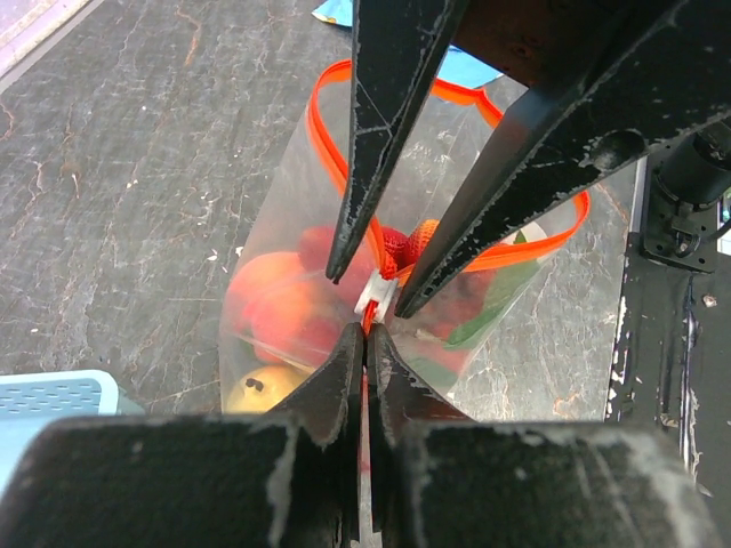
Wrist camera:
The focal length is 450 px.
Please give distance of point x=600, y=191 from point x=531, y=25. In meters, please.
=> 0.423 meters
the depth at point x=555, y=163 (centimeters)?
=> 8.6 centimeters
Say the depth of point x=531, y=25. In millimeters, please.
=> 101 millimeters
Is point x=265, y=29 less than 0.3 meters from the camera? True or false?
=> false
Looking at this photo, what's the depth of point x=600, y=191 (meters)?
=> 0.470 meters
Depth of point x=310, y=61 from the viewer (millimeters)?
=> 545 millimeters
